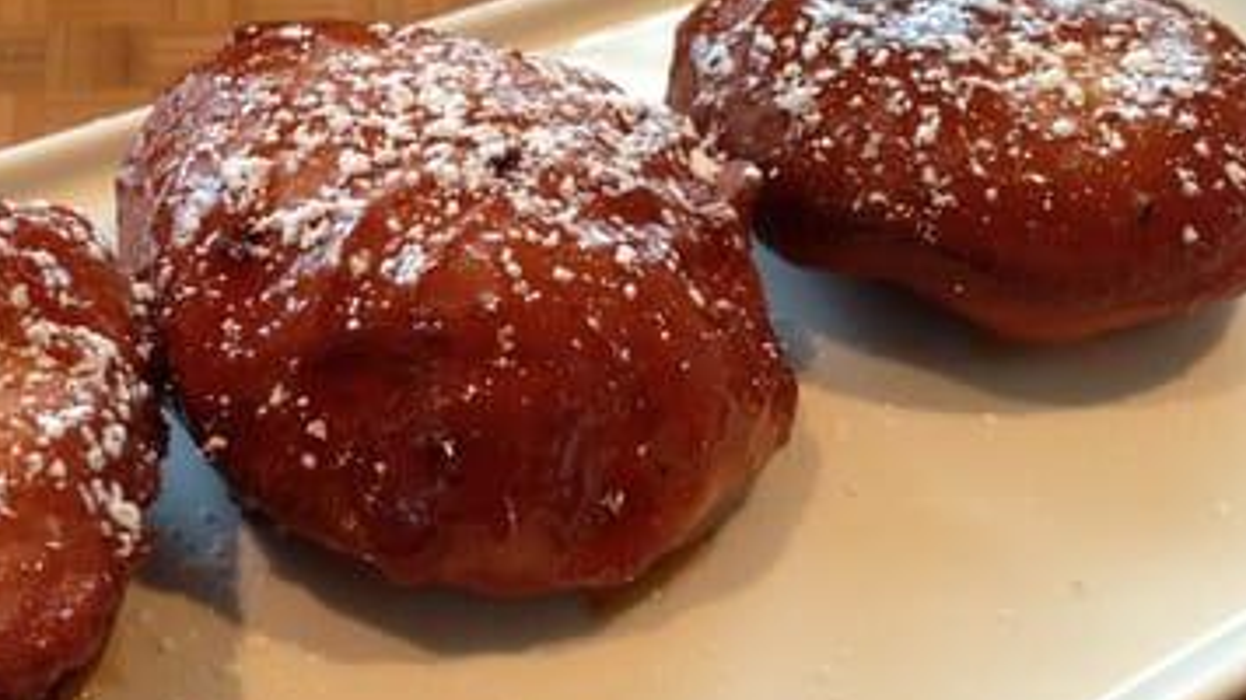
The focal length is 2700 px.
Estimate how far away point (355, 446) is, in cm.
33.1
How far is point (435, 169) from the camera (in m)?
0.342
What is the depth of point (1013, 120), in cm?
37.0
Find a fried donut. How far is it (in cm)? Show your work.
Location: (456, 306)
Endpoints: (141, 138), (757, 467)
Size in the image = sqrt((757 - 141)^2 + (467 - 138)^2) = 698 px
Physical size ≈ 8.7 cm
Distance = focal length * physical size / size in the image = 2700 * 8.7 / 698 = 33.7 cm
